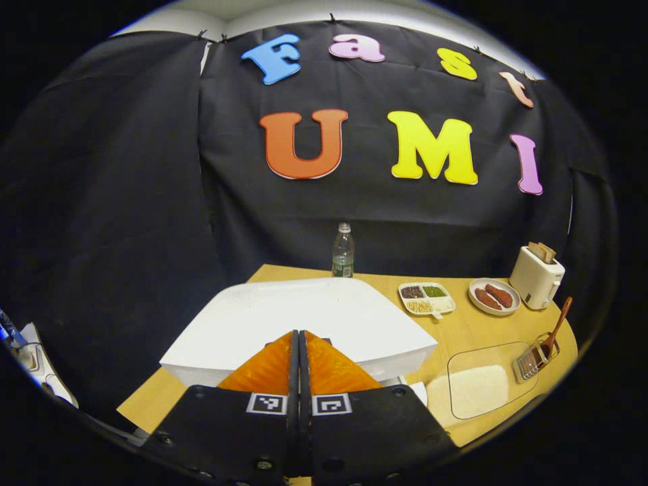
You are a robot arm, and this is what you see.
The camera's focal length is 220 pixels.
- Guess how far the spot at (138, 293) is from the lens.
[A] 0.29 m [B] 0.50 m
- B
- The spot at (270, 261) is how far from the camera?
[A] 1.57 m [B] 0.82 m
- B
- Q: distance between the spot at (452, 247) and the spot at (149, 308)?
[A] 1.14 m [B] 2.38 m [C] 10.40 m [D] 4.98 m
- A
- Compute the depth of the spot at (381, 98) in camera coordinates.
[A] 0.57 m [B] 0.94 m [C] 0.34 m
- A
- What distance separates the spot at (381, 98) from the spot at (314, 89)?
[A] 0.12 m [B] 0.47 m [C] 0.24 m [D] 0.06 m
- C
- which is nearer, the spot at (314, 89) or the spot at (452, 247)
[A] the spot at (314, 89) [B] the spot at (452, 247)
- A
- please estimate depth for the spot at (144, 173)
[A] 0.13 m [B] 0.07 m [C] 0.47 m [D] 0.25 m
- C
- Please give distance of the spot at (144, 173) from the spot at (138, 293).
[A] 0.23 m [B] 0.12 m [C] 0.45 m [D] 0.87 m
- C
